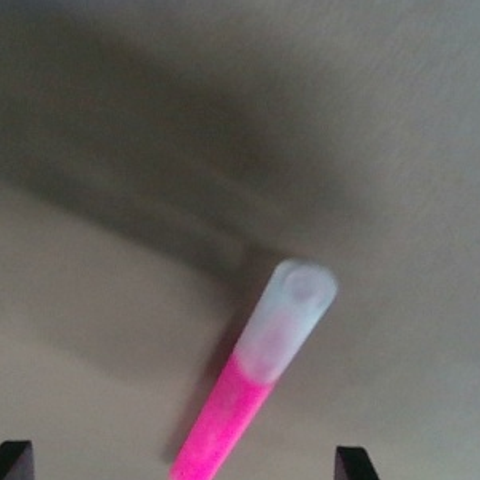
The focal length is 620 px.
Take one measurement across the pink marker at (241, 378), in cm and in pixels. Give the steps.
Physical span ≈ 1.4 cm
Endpoints: (223, 369), (268, 393)
Span in pixels = √((268 − 223)² + (393 − 369)²) = 51 px
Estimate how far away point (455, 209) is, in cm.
13.1
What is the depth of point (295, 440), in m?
0.219
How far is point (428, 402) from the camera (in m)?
0.192
